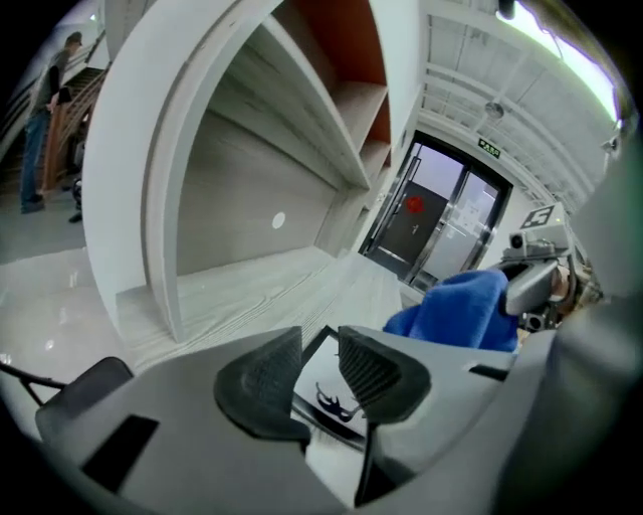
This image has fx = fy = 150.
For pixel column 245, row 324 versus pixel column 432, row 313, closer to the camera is pixel column 432, row 313.
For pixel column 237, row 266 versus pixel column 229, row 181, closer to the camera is pixel column 229, row 181.
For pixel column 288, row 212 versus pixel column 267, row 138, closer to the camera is pixel column 267, row 138.
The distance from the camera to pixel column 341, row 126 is 20.0 cm.
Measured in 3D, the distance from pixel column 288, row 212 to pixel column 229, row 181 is 22.1 cm.
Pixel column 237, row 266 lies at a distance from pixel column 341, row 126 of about 35.8 cm.
